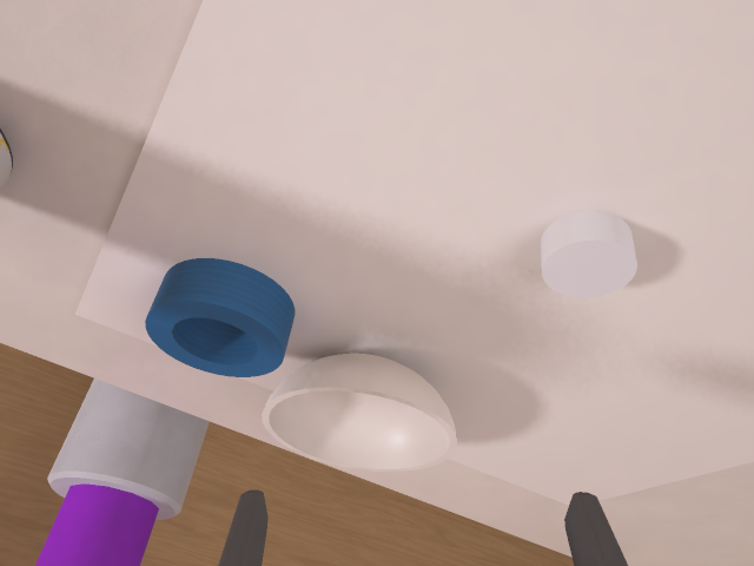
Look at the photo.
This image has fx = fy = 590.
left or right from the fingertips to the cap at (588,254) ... right
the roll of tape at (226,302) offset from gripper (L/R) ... left by 6.0 cm
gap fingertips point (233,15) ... 12.1 cm
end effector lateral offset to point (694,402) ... right by 12.2 cm
